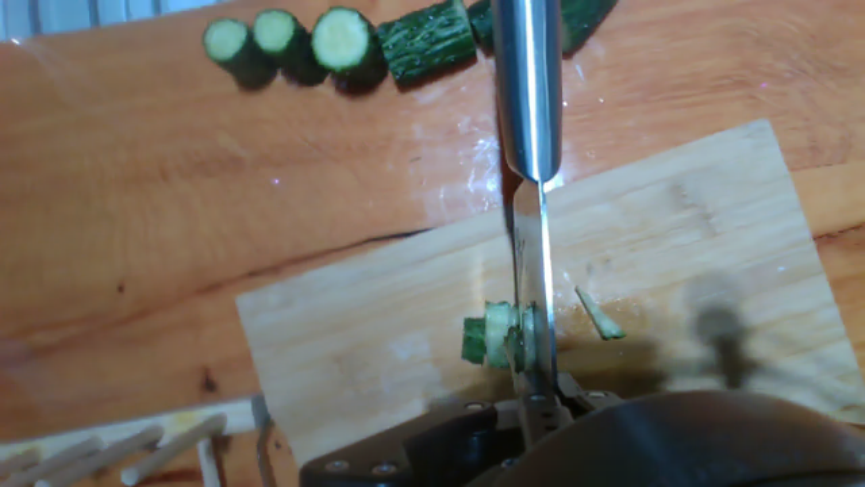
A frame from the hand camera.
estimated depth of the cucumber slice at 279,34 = 0.351 metres
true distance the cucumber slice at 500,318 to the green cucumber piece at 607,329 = 0.061 metres
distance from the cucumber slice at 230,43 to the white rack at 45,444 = 0.283 metres
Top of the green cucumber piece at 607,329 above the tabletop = 0.022 metres
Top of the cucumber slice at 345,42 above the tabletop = 0.046 metres
